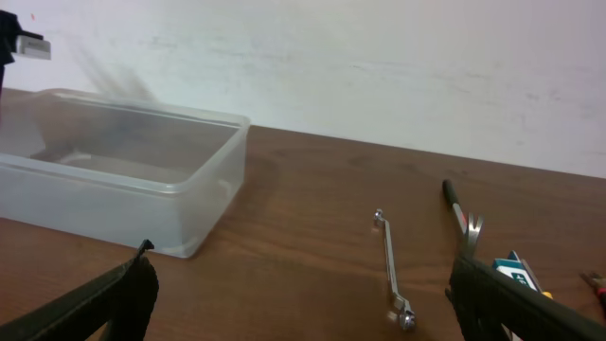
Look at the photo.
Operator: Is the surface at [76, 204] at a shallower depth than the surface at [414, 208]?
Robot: Yes.
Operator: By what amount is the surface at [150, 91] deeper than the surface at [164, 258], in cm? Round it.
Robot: 33 centimeters.
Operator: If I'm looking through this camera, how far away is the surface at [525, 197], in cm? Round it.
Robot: 48 centimeters.
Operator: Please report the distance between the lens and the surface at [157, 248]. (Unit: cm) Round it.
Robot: 32 centimeters.
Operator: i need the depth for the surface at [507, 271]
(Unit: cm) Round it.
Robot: 24 centimeters.
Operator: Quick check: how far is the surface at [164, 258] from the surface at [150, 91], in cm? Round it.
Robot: 46 centimeters.
